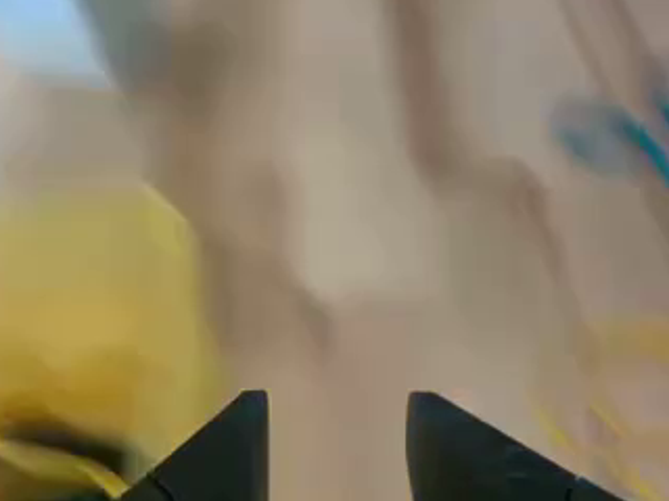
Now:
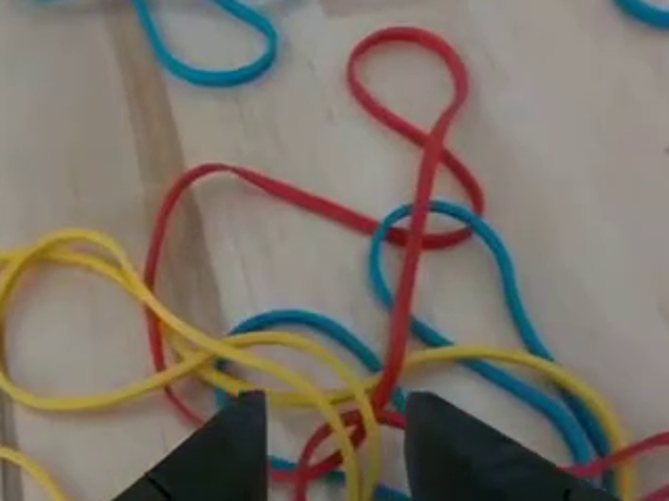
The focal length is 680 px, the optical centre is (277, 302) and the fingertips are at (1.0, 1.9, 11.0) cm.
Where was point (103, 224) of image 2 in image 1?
[666, 314]
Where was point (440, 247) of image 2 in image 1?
out of view
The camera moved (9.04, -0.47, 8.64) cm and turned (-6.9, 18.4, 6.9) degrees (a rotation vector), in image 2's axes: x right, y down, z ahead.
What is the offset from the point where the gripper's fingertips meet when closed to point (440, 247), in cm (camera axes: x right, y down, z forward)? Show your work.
In image 1: out of view, so can't triangulate
Depth by eye ~ 14.3 cm
Right of the camera = (x - centre x) * depth / focal length = (440 - 277) * 14.3 / 680 = 3.4 cm
Down from the camera = (y - centre y) * depth / focal length = (247 - 302) * 14.3 / 680 = -1.2 cm
Offset = (right, down, depth) - fingertips = (3.4, -1.2, 14.3) - (1.0, 1.9, 11.0) = (2.4, -3.1, 3.3) cm
If I closed now, would that point be between the fingertips? no
